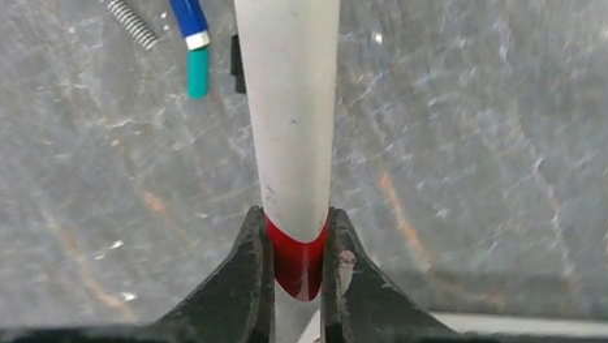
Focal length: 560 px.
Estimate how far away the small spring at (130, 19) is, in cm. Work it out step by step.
True span ~ 3.9 cm
Opposite edges: (113, 0), (154, 47)
Span in the image = sqrt((154 - 113)**2 + (47 - 0)**2) = 62 px
Depth = focal length * true span / span in the image = 560 * 3.9 / 62 = 35.2 cm
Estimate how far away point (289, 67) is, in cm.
7.8
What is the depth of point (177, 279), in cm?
42.1
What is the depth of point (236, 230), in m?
0.385
